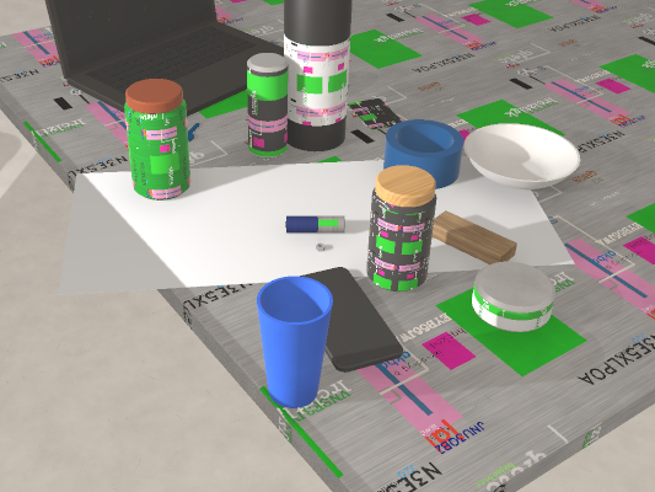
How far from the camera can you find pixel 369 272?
1.015 m

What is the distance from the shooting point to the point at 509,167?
1225mm

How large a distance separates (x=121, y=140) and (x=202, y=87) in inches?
6.87

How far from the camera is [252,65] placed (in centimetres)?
115.9

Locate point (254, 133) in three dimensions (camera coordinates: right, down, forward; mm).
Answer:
(-97, -150, 1210)

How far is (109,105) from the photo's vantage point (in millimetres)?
1335

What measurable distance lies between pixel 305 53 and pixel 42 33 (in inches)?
23.60

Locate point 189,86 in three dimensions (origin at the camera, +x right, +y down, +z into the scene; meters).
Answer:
(-0.208, -0.240, 1.371)

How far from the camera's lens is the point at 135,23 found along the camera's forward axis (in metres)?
1.451

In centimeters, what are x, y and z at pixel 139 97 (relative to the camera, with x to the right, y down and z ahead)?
(-22.1, -17.4, 106.7)

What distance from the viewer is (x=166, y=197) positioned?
113.2 cm

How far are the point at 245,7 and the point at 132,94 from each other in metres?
0.645

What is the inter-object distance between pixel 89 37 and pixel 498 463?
92.8cm

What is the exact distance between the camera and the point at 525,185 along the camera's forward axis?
1.148 m

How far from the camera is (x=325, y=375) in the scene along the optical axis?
90.1 centimetres

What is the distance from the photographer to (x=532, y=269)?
99.4 cm
